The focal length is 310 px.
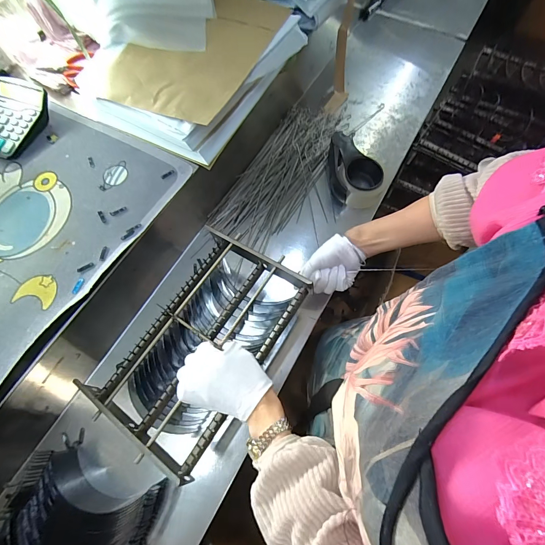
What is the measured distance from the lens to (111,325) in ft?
1.965

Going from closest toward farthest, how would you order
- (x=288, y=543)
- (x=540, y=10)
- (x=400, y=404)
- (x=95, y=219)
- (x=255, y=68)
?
(x=400, y=404)
(x=288, y=543)
(x=95, y=219)
(x=255, y=68)
(x=540, y=10)

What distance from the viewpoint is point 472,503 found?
12.5cm

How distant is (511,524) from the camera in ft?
0.359

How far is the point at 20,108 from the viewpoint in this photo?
550 millimetres

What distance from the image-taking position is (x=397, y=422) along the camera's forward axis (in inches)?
6.58

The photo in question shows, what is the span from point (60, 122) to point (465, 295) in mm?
694

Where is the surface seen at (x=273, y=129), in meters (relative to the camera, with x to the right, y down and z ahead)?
(0.003, -0.349, 0.755)

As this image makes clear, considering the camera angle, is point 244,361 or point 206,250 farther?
point 206,250

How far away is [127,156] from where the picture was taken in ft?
1.743

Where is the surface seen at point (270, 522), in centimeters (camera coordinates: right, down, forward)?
(-0.2, 24.8, 30.7)

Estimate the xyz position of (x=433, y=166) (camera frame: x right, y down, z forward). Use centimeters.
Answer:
(44.8, -29.5, 86.1)

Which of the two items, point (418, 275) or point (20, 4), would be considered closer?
point (20, 4)

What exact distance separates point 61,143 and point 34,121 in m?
0.058

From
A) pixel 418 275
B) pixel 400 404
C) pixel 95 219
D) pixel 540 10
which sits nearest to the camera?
pixel 400 404

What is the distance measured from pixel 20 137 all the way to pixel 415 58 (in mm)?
1413

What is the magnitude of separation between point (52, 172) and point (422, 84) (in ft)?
2.904

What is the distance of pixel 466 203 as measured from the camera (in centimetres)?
40.3

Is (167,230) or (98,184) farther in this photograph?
(167,230)

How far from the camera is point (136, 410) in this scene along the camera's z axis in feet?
1.529

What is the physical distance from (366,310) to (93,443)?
0.812 meters

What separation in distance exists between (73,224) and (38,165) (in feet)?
0.463

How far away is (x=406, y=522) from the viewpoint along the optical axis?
13.7 cm
